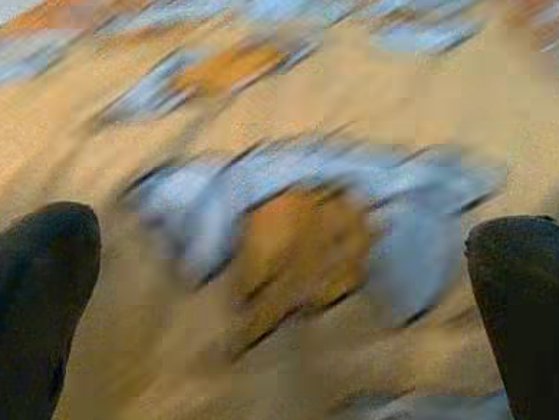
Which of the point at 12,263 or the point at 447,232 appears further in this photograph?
the point at 447,232

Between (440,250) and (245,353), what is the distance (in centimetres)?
18.4

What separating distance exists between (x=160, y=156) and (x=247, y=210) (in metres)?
0.088

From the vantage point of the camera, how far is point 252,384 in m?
0.514

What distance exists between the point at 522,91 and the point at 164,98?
1.115 feet

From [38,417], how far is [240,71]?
21.75 inches

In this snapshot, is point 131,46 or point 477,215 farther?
point 131,46

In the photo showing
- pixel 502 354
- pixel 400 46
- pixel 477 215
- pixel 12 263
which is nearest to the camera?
pixel 12 263

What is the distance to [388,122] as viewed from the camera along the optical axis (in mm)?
529

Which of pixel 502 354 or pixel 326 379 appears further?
pixel 326 379

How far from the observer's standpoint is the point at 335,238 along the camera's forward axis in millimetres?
488

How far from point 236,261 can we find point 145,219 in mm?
82

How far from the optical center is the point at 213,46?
0.670 metres

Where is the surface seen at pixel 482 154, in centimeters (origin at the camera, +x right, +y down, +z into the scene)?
(17.0, -4.7, 50.8)

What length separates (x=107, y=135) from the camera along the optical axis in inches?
19.71

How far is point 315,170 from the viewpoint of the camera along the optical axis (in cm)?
49.8

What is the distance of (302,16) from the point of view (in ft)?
2.503

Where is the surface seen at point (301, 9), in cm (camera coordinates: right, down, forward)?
(2.8, -27.2, 79.1)

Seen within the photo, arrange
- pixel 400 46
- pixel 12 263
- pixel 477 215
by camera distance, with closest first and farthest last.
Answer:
pixel 12 263 < pixel 477 215 < pixel 400 46

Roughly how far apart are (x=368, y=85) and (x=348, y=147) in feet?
0.342

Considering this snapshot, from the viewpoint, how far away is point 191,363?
1.668ft

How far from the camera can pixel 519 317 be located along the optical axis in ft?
0.296

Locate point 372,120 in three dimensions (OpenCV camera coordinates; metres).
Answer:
(0.083, -0.080, 0.532)
